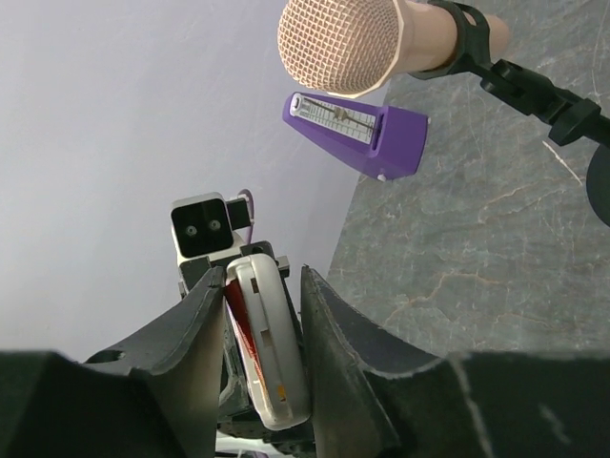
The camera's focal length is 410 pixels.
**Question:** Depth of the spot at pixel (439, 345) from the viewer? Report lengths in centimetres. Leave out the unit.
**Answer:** 48.4

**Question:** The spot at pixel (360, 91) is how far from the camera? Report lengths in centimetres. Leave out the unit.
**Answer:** 18.2

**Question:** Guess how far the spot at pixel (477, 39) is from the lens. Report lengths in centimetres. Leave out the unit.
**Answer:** 24.3

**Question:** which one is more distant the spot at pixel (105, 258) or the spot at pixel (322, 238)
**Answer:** spot at pixel (322, 238)

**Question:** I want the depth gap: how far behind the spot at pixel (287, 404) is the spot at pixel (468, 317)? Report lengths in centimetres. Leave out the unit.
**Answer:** 33.9

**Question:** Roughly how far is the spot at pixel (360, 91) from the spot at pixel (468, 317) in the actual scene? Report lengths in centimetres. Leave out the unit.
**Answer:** 35.2

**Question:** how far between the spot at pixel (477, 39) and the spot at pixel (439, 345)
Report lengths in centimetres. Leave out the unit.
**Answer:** 34.5

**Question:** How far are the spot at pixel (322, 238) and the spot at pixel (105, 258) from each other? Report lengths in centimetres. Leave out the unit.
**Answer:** 39.0

